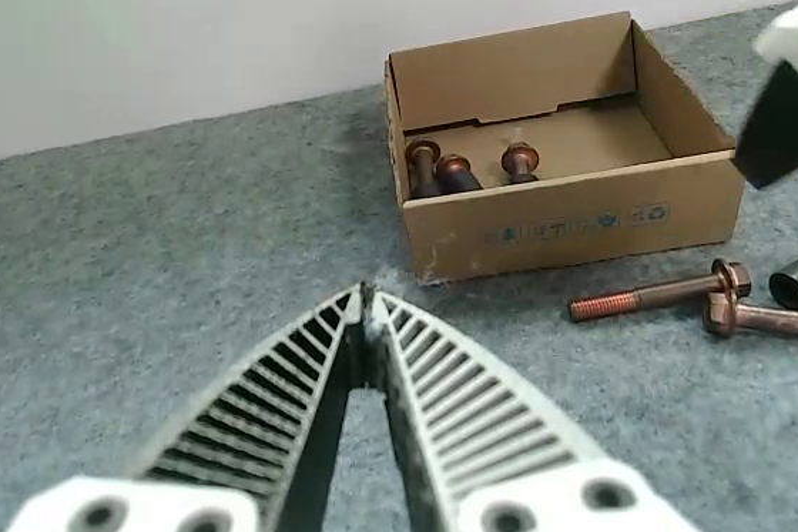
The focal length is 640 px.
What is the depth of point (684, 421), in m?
0.239
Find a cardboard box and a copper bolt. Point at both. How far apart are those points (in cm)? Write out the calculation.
Cardboard box: pixel (637, 174), depth: about 27.8 cm
Copper bolt: pixel (728, 275), depth: about 27.2 cm
Gap in the image plane: about 5.6 cm
Depth gap = 27.8 - 27.2 = 0.6 cm
Total distance = sqrt(gap in the image plane^2 + depth gap^2) = sqrt(5.6^2 + 0.6^2) = 5.6 cm
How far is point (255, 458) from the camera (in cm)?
8.6
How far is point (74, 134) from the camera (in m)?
0.472
